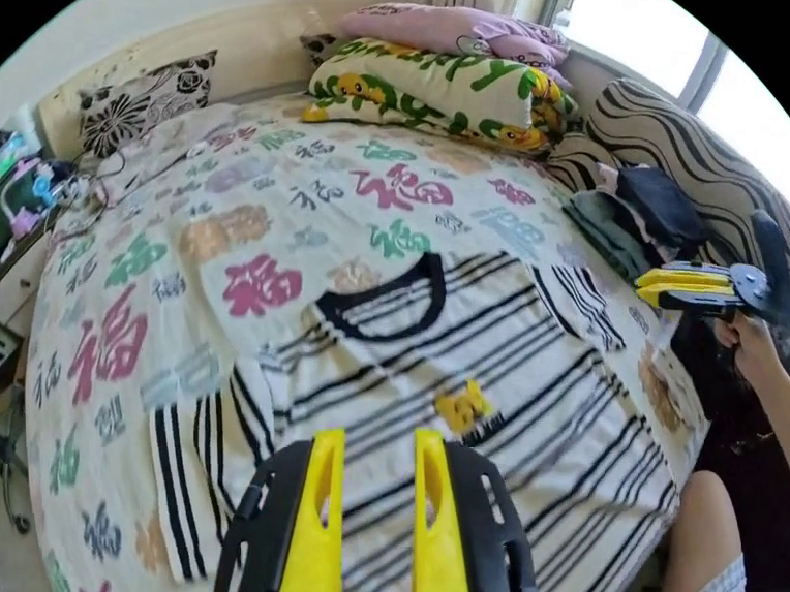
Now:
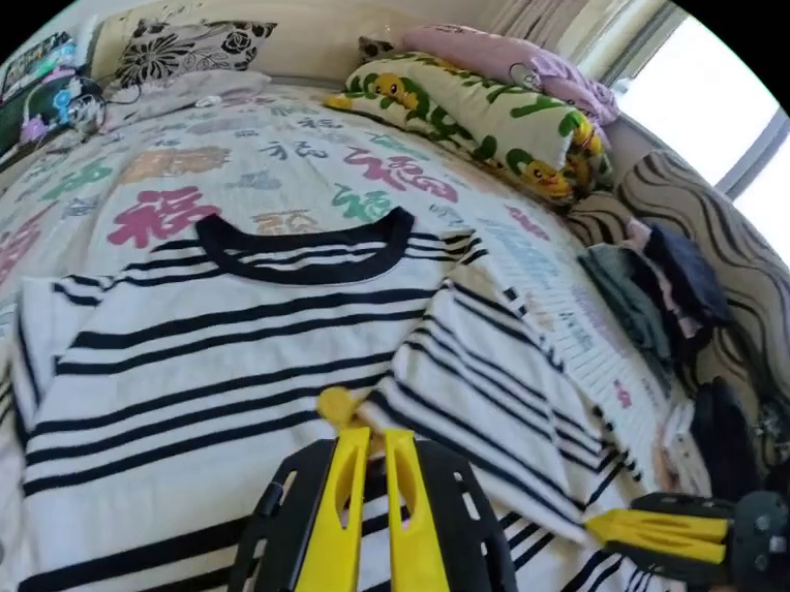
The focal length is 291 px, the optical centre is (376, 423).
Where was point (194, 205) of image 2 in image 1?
[276, 272]
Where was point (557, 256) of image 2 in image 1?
[542, 218]
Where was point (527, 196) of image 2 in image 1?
[507, 155]
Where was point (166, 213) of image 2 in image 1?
[260, 283]
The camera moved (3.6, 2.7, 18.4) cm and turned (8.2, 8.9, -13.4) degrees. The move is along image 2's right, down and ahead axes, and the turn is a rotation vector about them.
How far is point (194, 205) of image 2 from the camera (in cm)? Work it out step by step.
Match in image 1: (276, 272)
Lens distortion: too large to triangulate
Depth ~ 23.0 cm
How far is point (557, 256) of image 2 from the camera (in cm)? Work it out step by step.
Match in image 1: (542, 218)
Lens distortion: too large to triangulate
Depth ~ 47.2 cm
